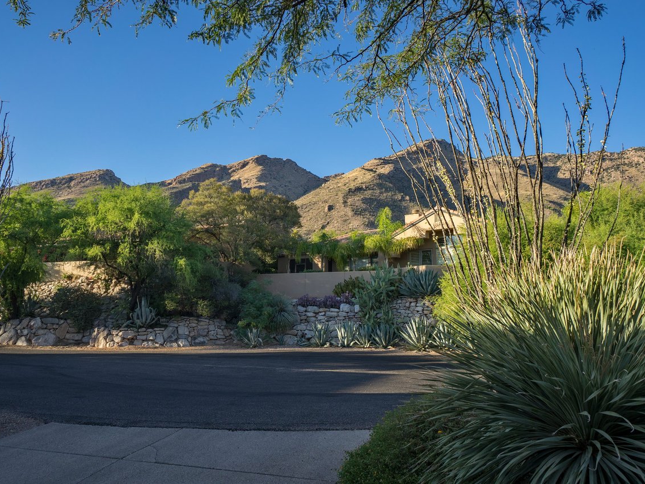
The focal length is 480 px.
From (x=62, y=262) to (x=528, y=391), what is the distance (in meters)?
30.5

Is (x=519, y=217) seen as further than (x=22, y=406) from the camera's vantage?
No

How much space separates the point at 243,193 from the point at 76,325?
64.0ft

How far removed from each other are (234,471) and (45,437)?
121 inches

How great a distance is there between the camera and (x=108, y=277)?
24.7m

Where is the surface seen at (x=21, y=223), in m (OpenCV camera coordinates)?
(-14.19, -0.88, 22.01)

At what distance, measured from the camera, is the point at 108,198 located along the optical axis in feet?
77.2

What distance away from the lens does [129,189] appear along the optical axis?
24.2m

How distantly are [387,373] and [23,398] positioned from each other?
26.8ft

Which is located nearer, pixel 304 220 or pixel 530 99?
pixel 530 99

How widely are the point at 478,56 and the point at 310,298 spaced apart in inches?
836

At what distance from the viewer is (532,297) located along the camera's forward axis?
157 inches

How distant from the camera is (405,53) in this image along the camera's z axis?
7657 mm

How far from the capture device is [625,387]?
3.06m

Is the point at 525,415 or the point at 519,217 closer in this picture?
the point at 525,415

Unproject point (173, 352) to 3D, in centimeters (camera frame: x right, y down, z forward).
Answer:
(-593, 440, 1874)

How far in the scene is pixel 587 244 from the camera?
1823cm

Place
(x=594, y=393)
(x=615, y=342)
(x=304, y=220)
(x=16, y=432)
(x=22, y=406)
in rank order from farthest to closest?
(x=304, y=220) > (x=22, y=406) > (x=16, y=432) > (x=615, y=342) > (x=594, y=393)

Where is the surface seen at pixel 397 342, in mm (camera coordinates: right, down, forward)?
(3443, 4632, 22023)

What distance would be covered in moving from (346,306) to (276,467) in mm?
20649

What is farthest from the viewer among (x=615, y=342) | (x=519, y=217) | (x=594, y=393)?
(x=519, y=217)

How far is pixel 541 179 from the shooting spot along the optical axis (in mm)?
4938

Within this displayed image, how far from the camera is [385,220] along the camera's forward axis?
119 ft
